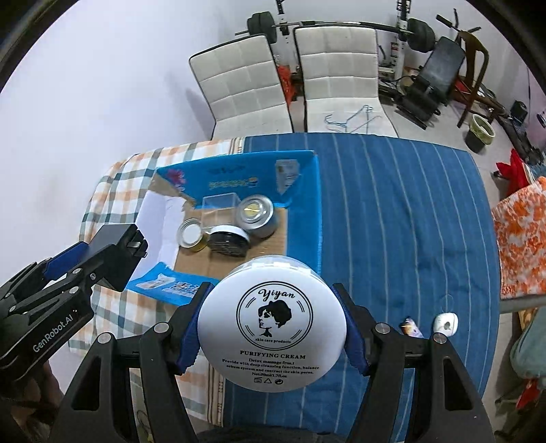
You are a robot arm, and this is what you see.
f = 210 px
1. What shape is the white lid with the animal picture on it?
The white lid is round.
2. Given the silver tin at column 256, row 216 and the point at column 420, row 100, return the one farther from the camera. Tell me briefly.
the point at column 420, row 100
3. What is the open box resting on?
A cloth-covered table
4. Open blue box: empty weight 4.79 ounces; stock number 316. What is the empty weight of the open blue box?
The open blue box weighs 4.79 ounces when empty.
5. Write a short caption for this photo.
Two black robot grippers work over a cloth-covered table that holds an open box of small containers.
6. in the picture how much farther away the small silver-lidded jar at column 191, row 234 is than the spot at column 411, row 327
Tell me briefly.
Just about 5.2 inches.
7. Which one is less deep in the scene, the black-lidded jar at column 228, row 240 or the plaid cloth at column 113, row 300? Tell me briefly.
It looks like the black-lidded jar is nearer.
8. Looking at this photo, is the point at column 270, row 283 or the blue striped cloth at column 392, row 222 farther from where the picture was taken? Answer in a sentence.
It would be the blue striped cloth at column 392, row 222.
